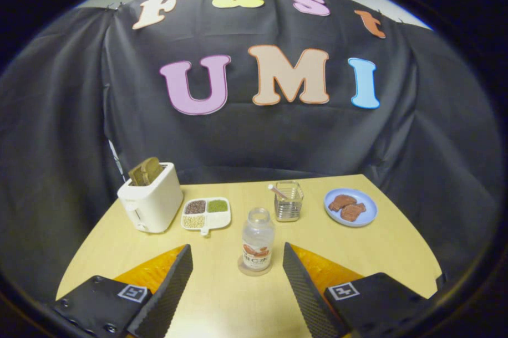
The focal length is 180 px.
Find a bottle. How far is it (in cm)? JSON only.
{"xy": [257, 240], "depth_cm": 29.9}
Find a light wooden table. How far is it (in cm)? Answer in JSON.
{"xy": [381, 249], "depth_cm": 36.8}
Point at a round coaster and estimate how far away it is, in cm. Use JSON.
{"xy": [254, 270], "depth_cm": 36.2}
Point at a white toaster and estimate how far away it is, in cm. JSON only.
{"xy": [151, 199], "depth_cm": 42.4}
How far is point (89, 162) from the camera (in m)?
0.603
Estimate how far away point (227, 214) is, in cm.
53.7
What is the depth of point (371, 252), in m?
0.368
